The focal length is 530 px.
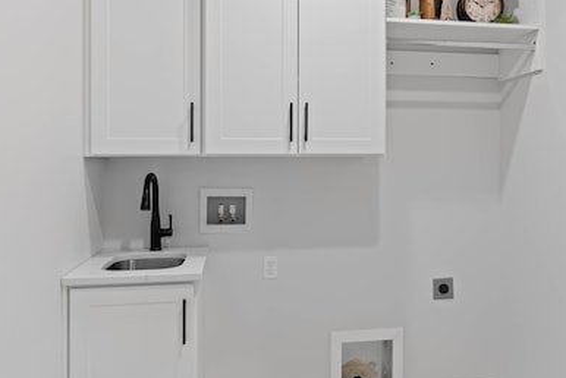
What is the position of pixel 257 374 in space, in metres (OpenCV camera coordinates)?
(-0.13, 0.96, 2.73)

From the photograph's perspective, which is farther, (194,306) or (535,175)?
(535,175)

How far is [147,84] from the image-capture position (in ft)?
7.53

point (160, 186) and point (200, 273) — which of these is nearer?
point (200, 273)

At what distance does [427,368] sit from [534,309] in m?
0.67

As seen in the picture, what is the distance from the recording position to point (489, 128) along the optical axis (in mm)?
2853

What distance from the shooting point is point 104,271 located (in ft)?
6.64

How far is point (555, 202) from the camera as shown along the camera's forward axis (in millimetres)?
2348

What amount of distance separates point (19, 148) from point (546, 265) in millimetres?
2239

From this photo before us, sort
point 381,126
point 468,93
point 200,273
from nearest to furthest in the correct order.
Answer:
point 200,273 < point 381,126 < point 468,93

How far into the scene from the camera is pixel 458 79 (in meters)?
2.83

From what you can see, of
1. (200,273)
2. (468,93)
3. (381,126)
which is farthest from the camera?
(468,93)

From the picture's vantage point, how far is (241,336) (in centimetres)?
272

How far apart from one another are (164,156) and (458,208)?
1578 millimetres

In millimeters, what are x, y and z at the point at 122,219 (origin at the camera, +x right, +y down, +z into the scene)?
(-768, 147, 2634)

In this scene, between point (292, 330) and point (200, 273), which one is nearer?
point (200, 273)

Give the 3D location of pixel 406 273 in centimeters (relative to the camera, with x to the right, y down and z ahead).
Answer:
(68, 46, 282)

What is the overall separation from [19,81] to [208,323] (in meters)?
1.56

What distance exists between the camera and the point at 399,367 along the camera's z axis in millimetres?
2769

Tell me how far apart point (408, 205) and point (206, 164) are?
110cm

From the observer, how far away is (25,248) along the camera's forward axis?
62.2 inches

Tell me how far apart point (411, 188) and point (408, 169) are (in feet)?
0.35

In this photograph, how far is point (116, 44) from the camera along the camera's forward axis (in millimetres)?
2265
